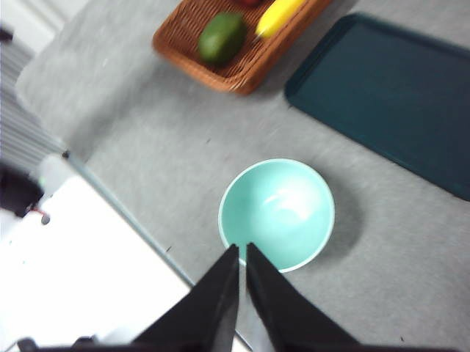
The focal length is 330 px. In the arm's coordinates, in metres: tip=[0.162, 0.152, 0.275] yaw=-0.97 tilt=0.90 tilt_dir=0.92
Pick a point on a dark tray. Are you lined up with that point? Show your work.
Dark tray: at (387, 84)
Where the gripper would land if lowered straight down: (331, 311)
Gap right in the picture ≈ 0.098 m
Gap up in the picture ≈ 0.255 m
Picture right, in the arm's axes = (cos(yaw), sin(yaw)) = (cos(-0.97), sin(-0.97)) = (0.565, -0.825)
Picture up, in the arm's axes = (-sin(yaw), cos(yaw)) = (0.825, 0.565)
Move = gap right × picture right + gap up × picture up = 0.098 × (0.565, -0.825) + 0.255 × (0.825, 0.565) = (0.266, 0.063) m
Target = tip + move = (0.162, 0.152) + (0.266, 0.063) = (0.428, 0.215) m
Distance to move = √(0.266² + 0.063²) = 0.273 m
Lined up (within 0.02 m)? 0.273 ≥ 0.02, so no
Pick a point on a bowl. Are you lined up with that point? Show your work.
Bowl: at (277, 204)
Where the gripper would land if lowered straight down: (331, 311)
Gap right in the picture ≈ -0.047 m
Gap up in the picture ≈ 0.118 m
Picture right, in the arm's axes = (cos(yaw), sin(yaw)) = (cos(-0.97), sin(-0.97)) = (0.565, -0.825)
Picture up, in the arm's axes = (-sin(yaw), cos(yaw)) = (0.825, 0.565)
Move = gap right × picture right + gap up × picture up = -0.047 × (0.565, -0.825) + 0.118 × (0.825, 0.565) = (0.071, 0.105) m
Target = tip + move = (0.162, 0.152) + (0.071, 0.105) = (0.233, 0.257) m
Distance to move = √(0.071² + 0.105²) = 0.127 m
Lined up (within 0.02 m)? 0.127 ≥ 0.02, so no
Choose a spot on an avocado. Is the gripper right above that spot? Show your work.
Avocado: at (222, 37)
Where the gripper would land if lowered straight down: (331, 311)
Gap right in the picture ≈ -0.101 m
Gap up in the picture ≈ 0.360 m
Picture right, in the arm's axes = (cos(yaw), sin(yaw)) = (cos(-0.97), sin(-0.97)) = (0.565, -0.825)
Picture up, in the arm's axes = (-sin(yaw), cos(yaw)) = (0.825, 0.565)
Move = gap right × picture right + gap up × picture up = -0.101 × (0.565, -0.825) + 0.360 × (0.825, 0.565) = (0.240, 0.287) m
Target = tip + move = (0.162, 0.152) + (0.240, 0.287) = (0.402, 0.439) m
Distance to move = √(0.240² + 0.287²) = 0.374 m
Lined up (within 0.02 m)? 0.374 ≥ 0.02, so no
